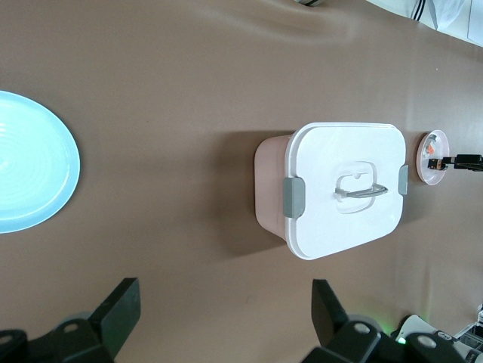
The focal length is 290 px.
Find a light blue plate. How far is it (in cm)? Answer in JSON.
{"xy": [39, 153], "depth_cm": 40.6}
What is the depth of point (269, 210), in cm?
55.6
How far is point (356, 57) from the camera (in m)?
0.73
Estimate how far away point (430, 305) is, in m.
1.11
